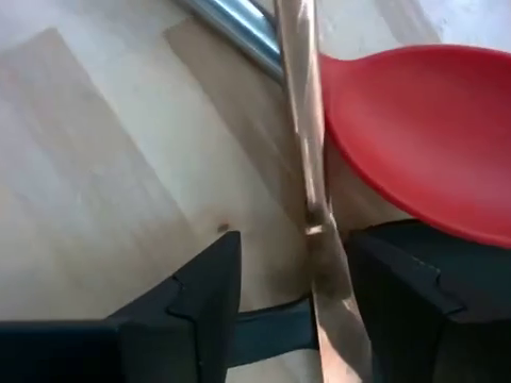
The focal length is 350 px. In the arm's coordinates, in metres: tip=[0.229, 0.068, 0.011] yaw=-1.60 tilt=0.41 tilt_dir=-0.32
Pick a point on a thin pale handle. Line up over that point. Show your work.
Thin pale handle: at (309, 160)
Going straight down, the gripper lands at: (288, 239)
Error right in the picture ~ 0.003 m
Error up in the picture ~ 0.028 m
Picture right, in the arm's axes = (cos(yaw), sin(yaw)) = (cos(-1.60), sin(-1.60)) = (-0.029, -1.000)
Picture up, in the arm's axes = (-sin(yaw), cos(yaw)) = (1.000, -0.029)
Move = error right * picture right + error up * picture up = 0.003 * (-0.029, -1.000) + 0.028 * (1.000, -0.029) = (0.028, -0.004) m
Target = tip + move = (0.229, 0.068) + (0.028, -0.004) = (0.257, 0.064) m
Distance to move = sqrt(0.028**2 + (-0.004)**2) = 0.028 m
Already lined up (within 0.02 m)? 0.028 >= 0.02, so no
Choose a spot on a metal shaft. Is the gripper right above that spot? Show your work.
Metal shaft: at (233, 26)
Going straight down, the gripper lands at: (288, 239)
Error right in the picture ~ -0.021 m
Error up in the picture ~ 0.079 m
Picture right, in the arm's axes = (cos(yaw), sin(yaw)) = (cos(-1.60), sin(-1.60)) = (-0.029, -1.000)
Picture up, in the arm's axes = (-sin(yaw), cos(yaw)) = (1.000, -0.029)
Move = error right * picture right + error up * picture up = -0.021 * (-0.029, -1.000) + 0.079 * (1.000, -0.029) = (0.080, 0.019) m
Target = tip + move = (0.229, 0.068) + (0.080, 0.019) = (0.309, 0.087) m
Distance to move = sqrt(0.080**2 + 0.019**2) = 0.082 m
Lined up (within 0.02 m)? 0.082 >= 0.02, so no
